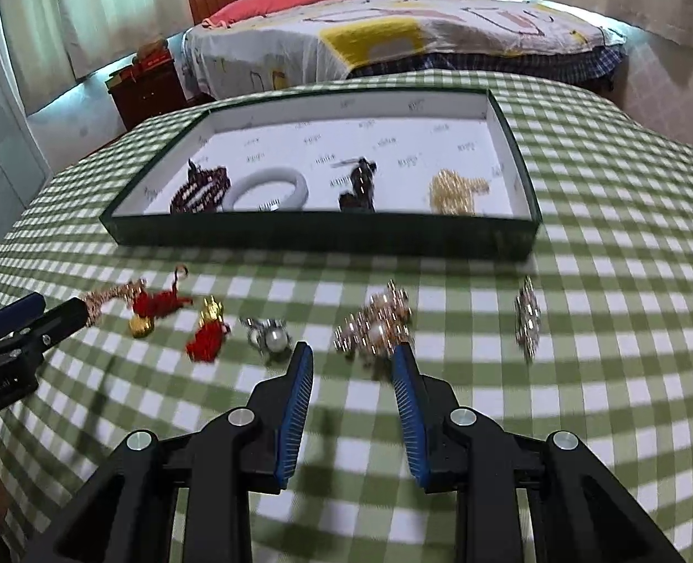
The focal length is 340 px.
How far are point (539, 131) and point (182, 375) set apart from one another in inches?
14.97

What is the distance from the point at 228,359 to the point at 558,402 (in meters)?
0.17

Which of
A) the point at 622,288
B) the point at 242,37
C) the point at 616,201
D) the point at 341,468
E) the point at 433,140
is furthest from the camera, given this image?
the point at 242,37

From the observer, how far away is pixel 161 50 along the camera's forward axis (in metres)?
1.57

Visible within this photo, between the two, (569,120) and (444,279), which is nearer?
(444,279)

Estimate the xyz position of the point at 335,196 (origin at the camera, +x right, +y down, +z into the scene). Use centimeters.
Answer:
(-0.9, -6.4, 25.3)

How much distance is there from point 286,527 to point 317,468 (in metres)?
0.03

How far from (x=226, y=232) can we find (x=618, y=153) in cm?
38.3

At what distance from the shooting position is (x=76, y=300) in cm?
15.5

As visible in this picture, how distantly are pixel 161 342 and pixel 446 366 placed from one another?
16.7 cm

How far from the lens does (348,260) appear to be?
21.0cm

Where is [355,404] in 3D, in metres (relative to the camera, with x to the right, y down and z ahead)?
(0.004, 0.057, 0.151)

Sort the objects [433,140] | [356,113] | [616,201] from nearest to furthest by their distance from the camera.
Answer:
[616,201], [433,140], [356,113]

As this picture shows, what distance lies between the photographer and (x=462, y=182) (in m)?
0.22

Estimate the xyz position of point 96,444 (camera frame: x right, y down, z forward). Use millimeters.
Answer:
(-148, 98, 145)

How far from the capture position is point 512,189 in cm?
21.5

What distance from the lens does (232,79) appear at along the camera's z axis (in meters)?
1.04

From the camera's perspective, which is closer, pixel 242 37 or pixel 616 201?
pixel 616 201

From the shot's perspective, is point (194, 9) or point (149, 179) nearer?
point (149, 179)

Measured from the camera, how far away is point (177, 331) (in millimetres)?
193

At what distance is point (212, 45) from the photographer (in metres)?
1.16

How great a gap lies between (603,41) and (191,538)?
5.385 ft

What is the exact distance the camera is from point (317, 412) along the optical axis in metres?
0.15
